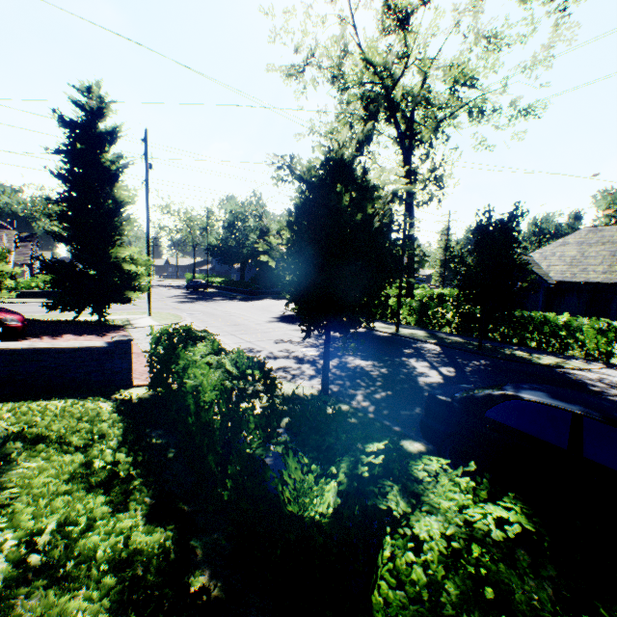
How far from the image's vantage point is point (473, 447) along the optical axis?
4730 millimetres

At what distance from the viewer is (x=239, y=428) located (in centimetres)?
331

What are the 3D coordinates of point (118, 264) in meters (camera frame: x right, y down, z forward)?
(-10.25, -2.36, 16.61)

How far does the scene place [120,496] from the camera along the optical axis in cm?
372

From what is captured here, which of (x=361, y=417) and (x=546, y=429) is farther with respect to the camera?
(x=361, y=417)

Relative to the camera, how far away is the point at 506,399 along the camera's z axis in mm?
4609

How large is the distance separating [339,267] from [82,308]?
637 inches

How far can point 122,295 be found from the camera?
54.1ft

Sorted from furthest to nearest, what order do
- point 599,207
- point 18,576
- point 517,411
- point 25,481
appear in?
point 599,207
point 517,411
point 25,481
point 18,576

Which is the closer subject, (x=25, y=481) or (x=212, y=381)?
(x=25, y=481)

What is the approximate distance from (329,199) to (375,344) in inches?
374

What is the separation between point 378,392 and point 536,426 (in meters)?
4.78

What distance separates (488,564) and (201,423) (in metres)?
3.76

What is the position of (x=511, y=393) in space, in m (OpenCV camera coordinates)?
(3.04, 1.28, 4.62)

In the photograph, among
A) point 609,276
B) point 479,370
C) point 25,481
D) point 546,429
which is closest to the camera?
point 25,481

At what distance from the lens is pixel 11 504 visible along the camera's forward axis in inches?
107

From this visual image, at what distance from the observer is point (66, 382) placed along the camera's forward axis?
729 cm

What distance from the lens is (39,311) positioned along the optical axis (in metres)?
21.0

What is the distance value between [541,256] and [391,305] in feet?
45.0

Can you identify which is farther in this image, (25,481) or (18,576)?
(25,481)

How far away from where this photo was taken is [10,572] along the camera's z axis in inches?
86.9

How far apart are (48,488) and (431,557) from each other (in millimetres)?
3808

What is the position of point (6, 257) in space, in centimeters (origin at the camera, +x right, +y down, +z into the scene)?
(-1378, -231, 1406)
